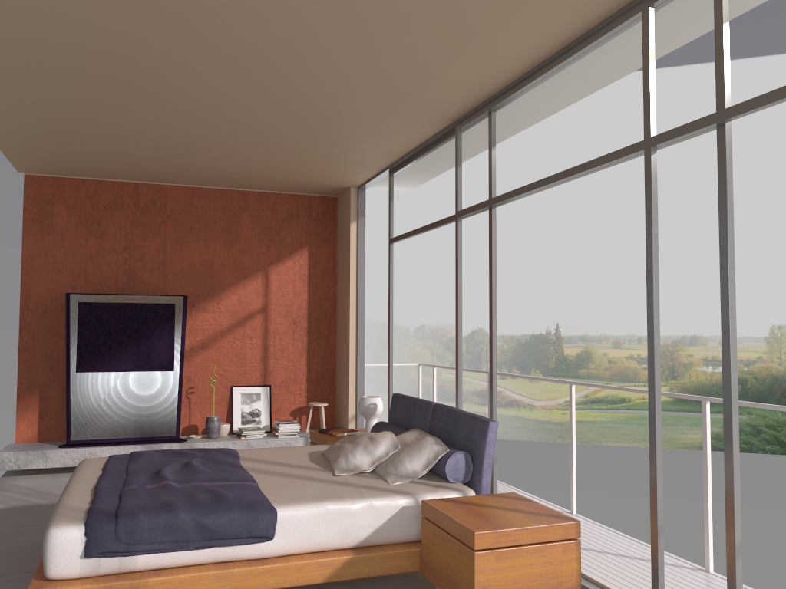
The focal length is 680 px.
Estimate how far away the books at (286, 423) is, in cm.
779.4
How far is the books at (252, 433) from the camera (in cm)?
767.0
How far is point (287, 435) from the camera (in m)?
7.772
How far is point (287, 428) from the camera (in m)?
7.772
